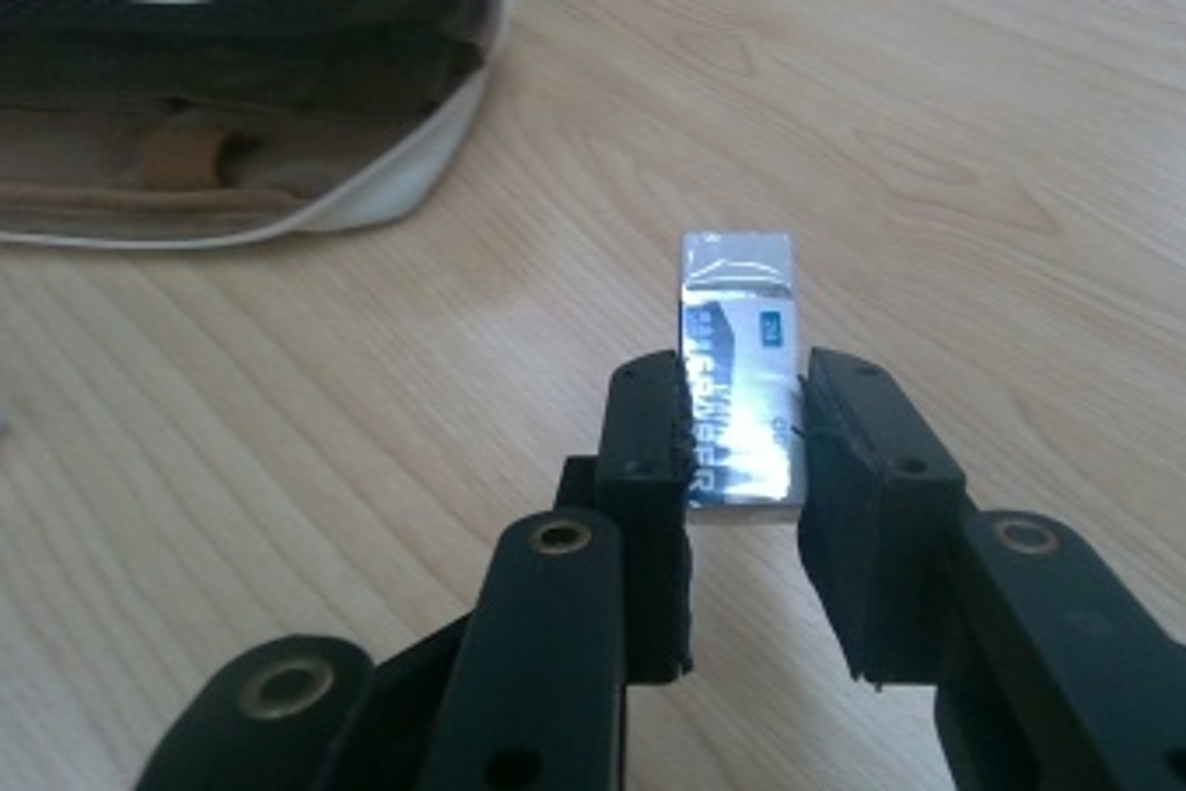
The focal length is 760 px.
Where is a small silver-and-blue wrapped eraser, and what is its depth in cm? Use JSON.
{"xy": [739, 372], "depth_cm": 9.2}
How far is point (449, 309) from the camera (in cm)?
19.5
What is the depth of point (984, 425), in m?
0.17
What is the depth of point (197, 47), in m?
0.24
